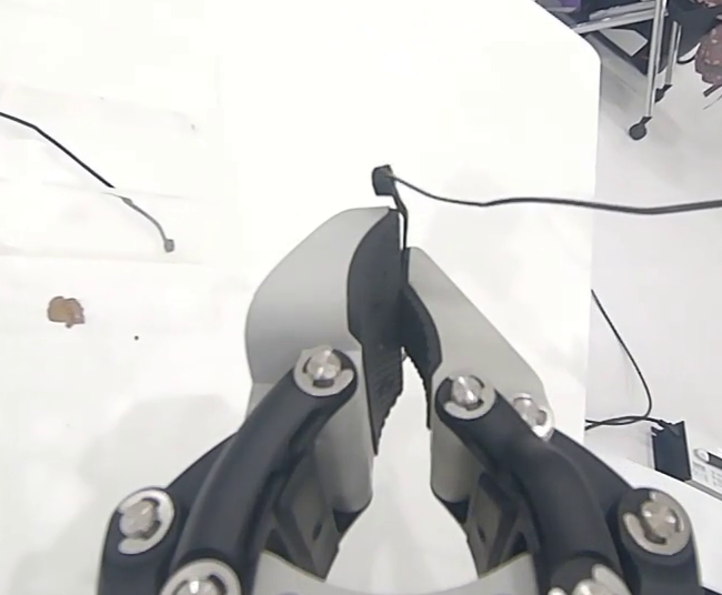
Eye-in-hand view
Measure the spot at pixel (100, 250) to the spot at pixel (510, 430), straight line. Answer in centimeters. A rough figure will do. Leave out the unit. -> 20
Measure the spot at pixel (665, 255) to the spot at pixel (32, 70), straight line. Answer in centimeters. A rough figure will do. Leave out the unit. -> 178
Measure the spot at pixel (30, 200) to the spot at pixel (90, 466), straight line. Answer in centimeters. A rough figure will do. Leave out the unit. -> 11
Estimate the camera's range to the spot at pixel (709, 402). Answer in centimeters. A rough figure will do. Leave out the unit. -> 136
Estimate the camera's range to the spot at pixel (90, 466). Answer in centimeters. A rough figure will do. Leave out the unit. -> 19
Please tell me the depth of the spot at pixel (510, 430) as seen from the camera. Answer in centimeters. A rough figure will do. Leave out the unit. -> 8
